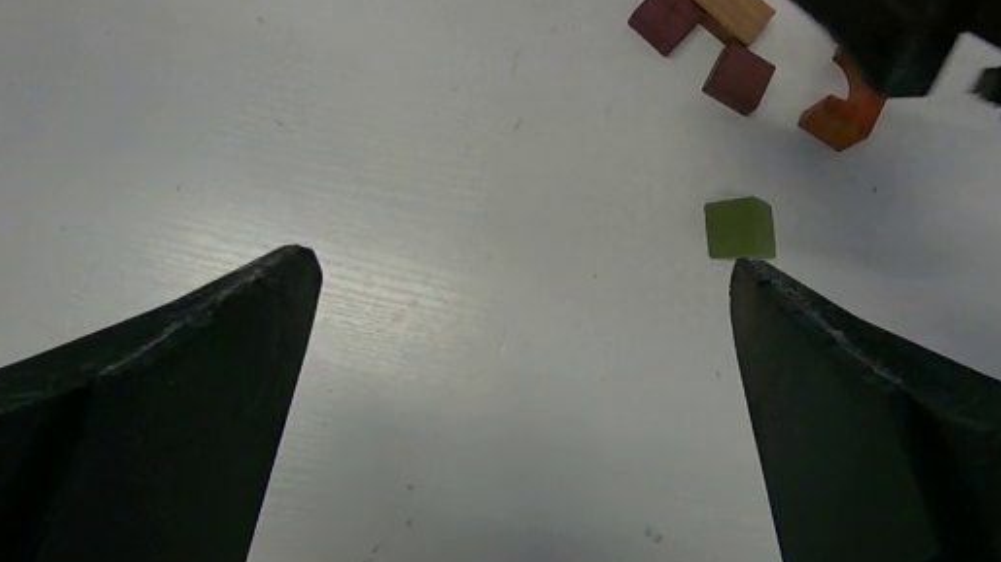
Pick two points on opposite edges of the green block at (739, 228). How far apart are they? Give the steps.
Real size ≈ 3.6 cm
Opposite edges: (706, 228), (774, 228)
Size in the image = 774 - 706 = 68 px
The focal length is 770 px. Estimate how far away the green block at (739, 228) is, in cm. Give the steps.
Distance = focal length · real size / size in the image = 770 · 3.6 / 68 = 40.8 cm
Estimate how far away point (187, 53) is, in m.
0.373
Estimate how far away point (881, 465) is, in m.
0.082
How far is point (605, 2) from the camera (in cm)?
42.4
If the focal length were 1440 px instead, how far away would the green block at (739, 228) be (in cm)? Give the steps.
Distance = focal length · real size / size in the image = 1440 · 3.6 / 68 = 76.2 cm
